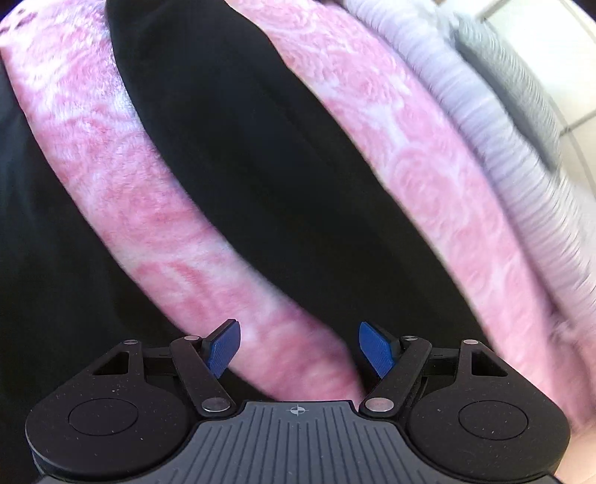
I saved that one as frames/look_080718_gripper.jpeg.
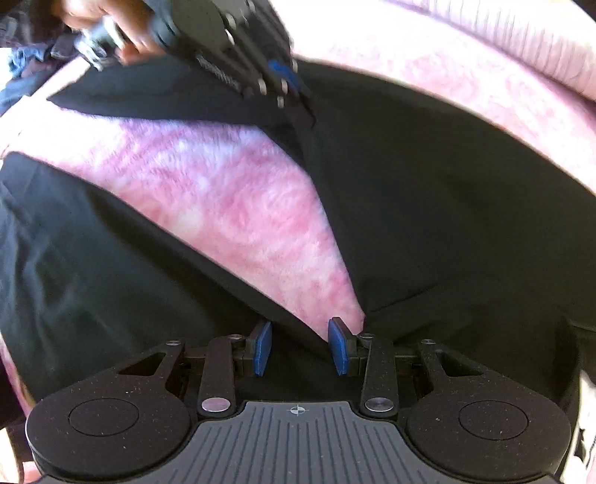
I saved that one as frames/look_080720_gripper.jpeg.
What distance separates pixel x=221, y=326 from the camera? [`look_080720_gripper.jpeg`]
It's roughly 15 centimetres from the lens.
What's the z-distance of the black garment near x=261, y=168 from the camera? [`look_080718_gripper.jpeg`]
Somewhere near 24 centimetres.
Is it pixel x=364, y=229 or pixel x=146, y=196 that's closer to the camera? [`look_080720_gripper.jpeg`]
Pretty sure it's pixel x=364, y=229.
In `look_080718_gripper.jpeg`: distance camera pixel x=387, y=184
Estimated at 30 centimetres.
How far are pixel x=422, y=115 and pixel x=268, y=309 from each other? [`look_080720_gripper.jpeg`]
~18 centimetres
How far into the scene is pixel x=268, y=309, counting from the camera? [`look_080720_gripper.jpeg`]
15 centimetres, roughly.
